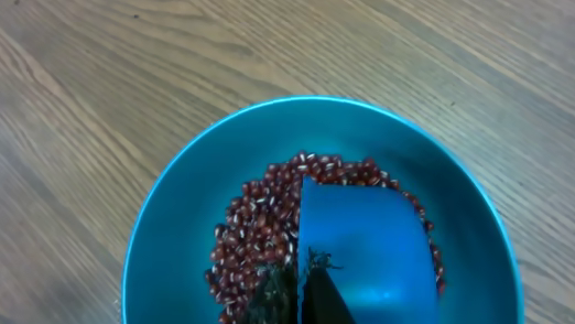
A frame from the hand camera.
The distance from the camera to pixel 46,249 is 29.5 cm.
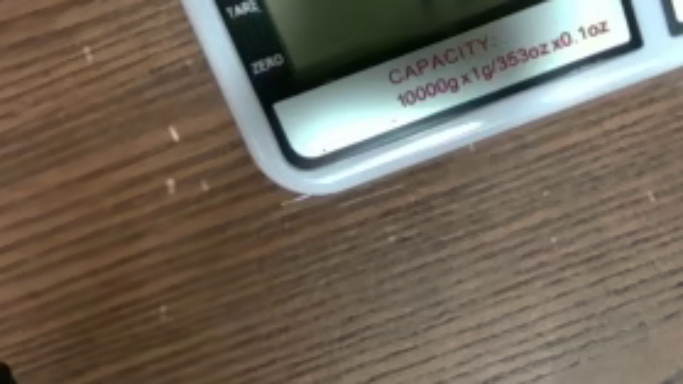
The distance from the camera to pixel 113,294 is 17.4 cm.
